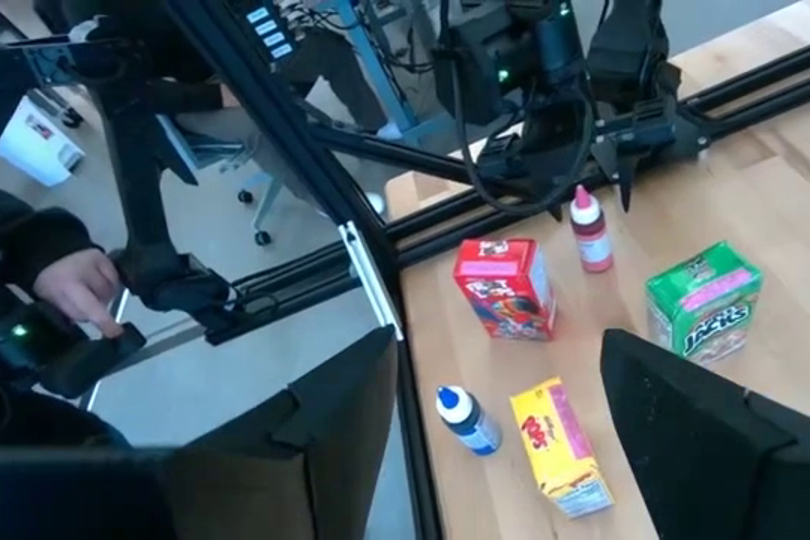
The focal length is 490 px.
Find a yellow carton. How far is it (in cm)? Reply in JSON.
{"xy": [572, 485], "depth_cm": 32.7}
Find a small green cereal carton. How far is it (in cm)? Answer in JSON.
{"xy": [702, 294], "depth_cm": 35.6}
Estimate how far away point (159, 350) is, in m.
2.066
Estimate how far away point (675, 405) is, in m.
0.076
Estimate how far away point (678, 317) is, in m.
0.362
